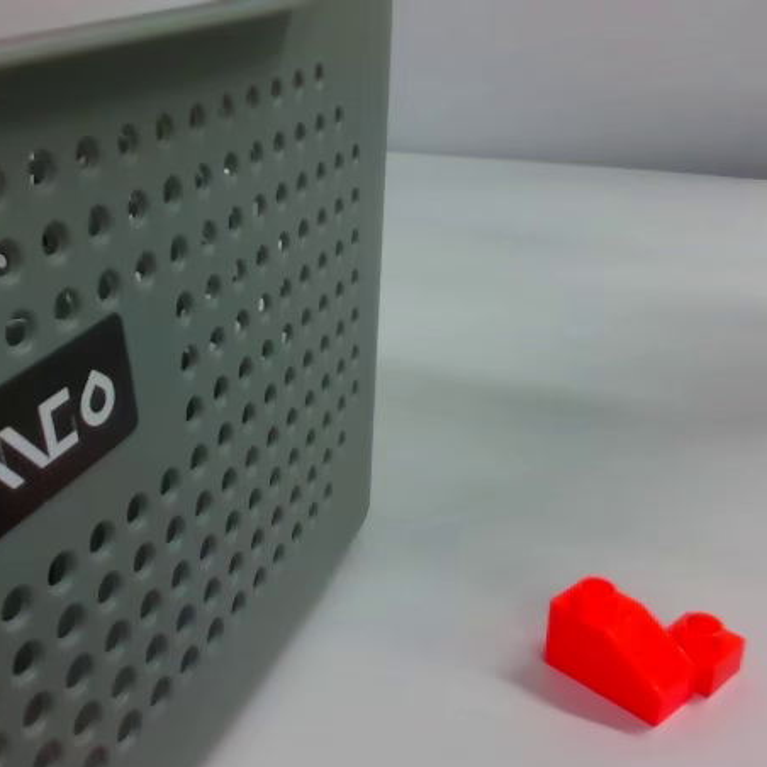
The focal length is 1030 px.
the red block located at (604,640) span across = 2 centimeters.
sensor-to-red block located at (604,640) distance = 25 centimeters.
